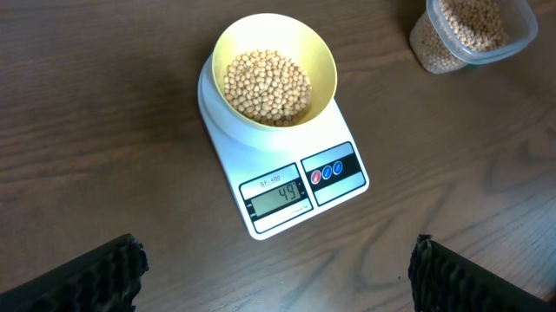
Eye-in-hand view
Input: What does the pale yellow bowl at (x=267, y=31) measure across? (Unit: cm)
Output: 11.8 centimetres.
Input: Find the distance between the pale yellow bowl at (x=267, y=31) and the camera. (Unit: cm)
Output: 28.8 centimetres.
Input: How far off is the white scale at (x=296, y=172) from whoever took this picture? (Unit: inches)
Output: 12.1 inches.
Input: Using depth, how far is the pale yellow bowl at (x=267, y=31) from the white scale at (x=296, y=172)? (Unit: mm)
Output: 151 millimetres.
